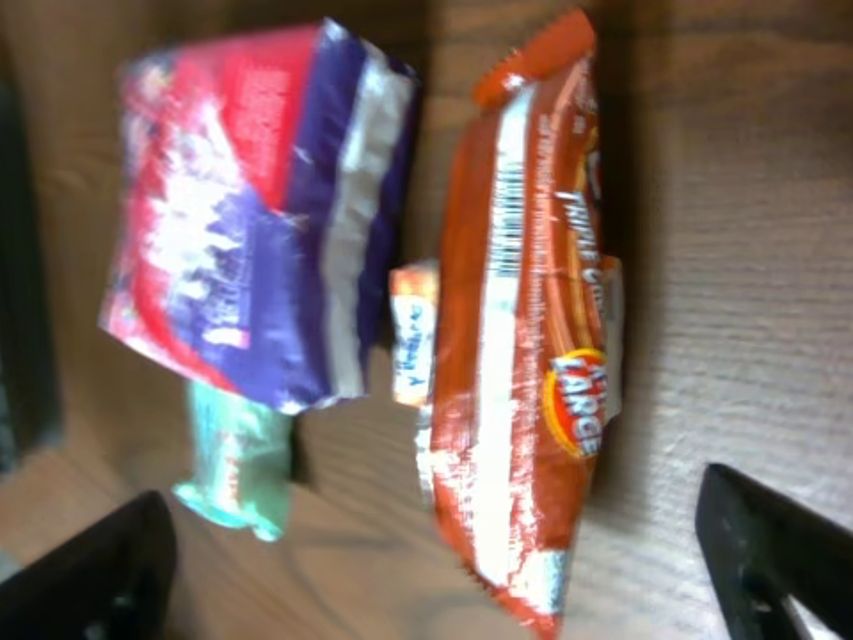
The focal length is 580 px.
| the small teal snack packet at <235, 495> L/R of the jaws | left |
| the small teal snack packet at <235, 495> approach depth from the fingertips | 0.140 m |
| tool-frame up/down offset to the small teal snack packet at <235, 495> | down: 0.118 m |
